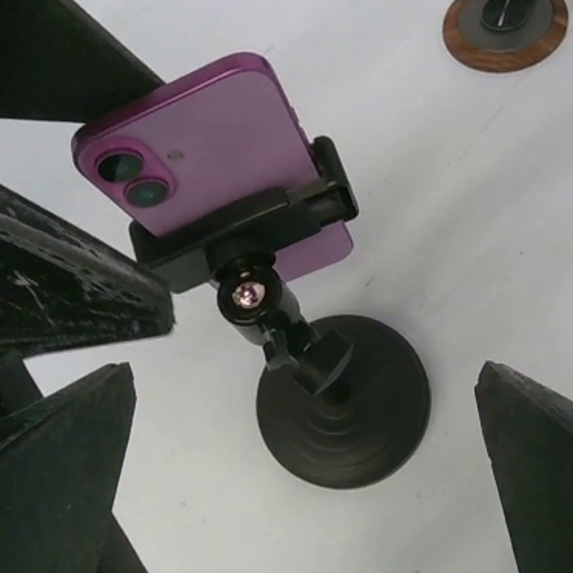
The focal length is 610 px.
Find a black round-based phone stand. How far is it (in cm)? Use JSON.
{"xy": [341, 438], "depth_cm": 37.4}
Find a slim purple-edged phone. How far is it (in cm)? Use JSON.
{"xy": [217, 137], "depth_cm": 19.9}
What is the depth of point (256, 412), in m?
0.41
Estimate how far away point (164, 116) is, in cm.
18.6
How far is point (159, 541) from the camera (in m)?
0.39
